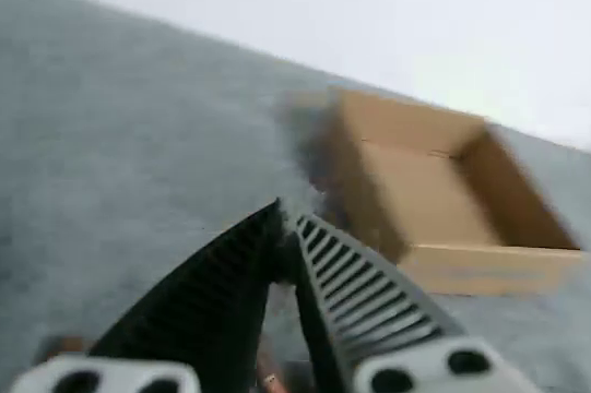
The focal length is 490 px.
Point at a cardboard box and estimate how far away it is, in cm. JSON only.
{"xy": [436, 195], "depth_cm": 40.3}
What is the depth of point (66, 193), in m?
0.269
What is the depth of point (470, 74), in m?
0.520
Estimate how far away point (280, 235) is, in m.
0.119
